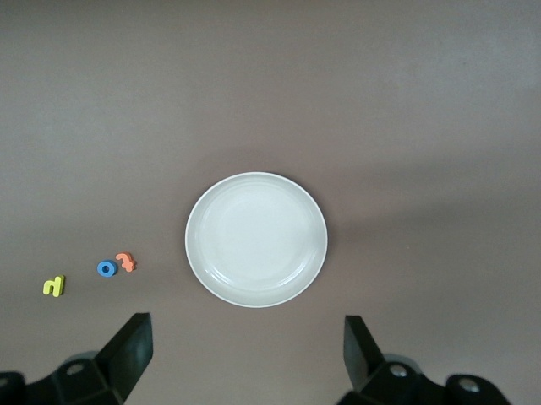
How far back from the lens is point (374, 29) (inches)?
Around 16.8 in.

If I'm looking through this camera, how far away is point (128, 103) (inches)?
Around 17.3 in.

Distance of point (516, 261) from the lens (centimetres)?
Around 49.2 cm.

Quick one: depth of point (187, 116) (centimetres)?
Around 44.5 cm.

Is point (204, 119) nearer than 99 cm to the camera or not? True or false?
True.

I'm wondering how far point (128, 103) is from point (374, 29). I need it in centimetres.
Around 34.2 cm.

